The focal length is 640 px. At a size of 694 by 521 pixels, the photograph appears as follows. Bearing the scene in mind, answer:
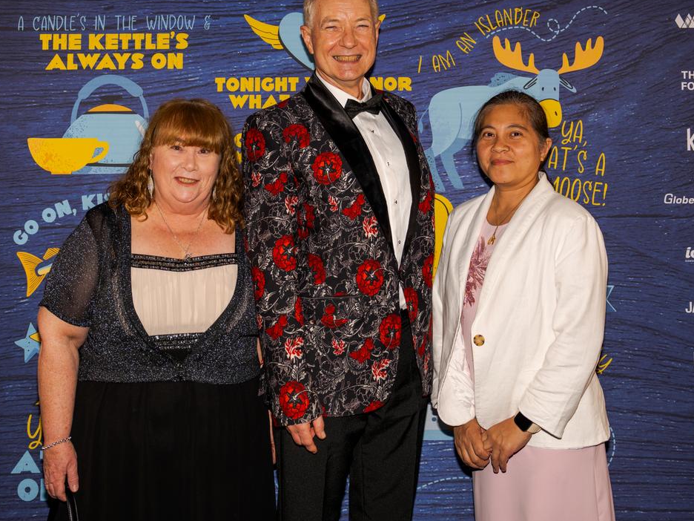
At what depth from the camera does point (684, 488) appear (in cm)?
283

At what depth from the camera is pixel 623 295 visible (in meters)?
2.80

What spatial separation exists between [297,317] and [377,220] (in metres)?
0.37

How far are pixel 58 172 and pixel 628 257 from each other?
249cm

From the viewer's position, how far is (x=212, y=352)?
6.52ft

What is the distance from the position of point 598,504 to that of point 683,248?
4.42ft

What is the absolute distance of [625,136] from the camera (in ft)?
9.08

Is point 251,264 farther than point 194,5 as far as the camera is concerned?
No

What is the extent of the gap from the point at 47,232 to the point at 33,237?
6 centimetres

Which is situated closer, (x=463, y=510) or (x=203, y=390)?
(x=203, y=390)

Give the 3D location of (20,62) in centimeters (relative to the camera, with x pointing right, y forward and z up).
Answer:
(-138, 272, 84)

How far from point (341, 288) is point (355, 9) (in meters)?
0.87

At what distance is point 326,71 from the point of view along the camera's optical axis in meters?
2.01

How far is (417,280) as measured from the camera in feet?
6.67

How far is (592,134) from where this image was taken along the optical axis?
2762 millimetres

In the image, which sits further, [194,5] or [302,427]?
[194,5]

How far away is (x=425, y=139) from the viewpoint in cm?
278

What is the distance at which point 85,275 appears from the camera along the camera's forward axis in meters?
1.92

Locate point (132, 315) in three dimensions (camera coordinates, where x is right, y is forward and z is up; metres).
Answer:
(-0.64, 1.92, -0.16)

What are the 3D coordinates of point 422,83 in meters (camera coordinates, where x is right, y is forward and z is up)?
(0.33, 2.76, 0.77)

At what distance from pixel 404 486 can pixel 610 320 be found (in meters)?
1.30
